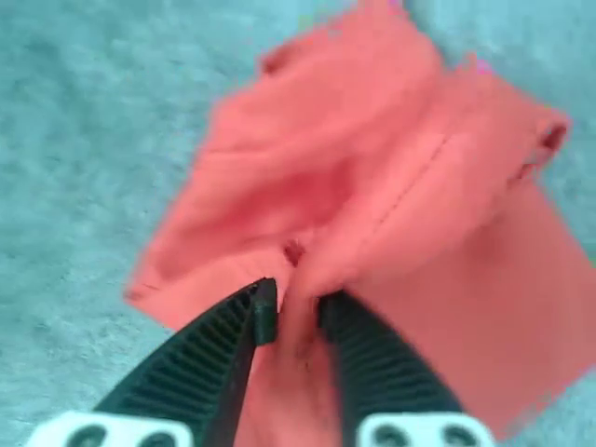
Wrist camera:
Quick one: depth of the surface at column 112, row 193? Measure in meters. It's about 0.157 m away.
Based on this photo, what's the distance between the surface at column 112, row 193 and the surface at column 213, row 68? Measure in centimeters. ~6.0 cm
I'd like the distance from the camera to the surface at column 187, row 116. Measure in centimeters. Depth: 14.6 cm.
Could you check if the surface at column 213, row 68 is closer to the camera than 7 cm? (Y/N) N
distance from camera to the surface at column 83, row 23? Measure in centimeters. The depth is 13.5 cm.
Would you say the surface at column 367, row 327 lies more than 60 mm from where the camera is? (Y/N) Y
